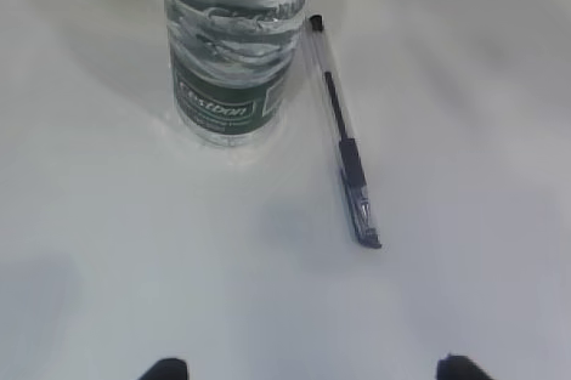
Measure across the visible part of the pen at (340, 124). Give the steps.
Real size ≈ 15.0 cm
Edges: (315, 15), (369, 246)
Apparent size = √((369 - 315)² + (246 - 15)²) = 237 px
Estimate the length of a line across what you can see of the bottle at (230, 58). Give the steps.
Real size ≈ 5.4 cm
Edges: (173, 58), (290, 58)
Apparent size = 290 - 173 = 117 px
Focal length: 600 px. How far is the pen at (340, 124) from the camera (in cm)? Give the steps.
Depth = focal length · real size / apparent size = 600 · 15.0 / 237 = 38.0 cm
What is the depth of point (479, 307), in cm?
34.8
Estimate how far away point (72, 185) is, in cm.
32.8
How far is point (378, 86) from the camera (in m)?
0.37
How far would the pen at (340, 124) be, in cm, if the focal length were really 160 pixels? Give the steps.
Depth = focal length · real size / apparent size = 160 · 15.0 / 237 = 10.1 cm
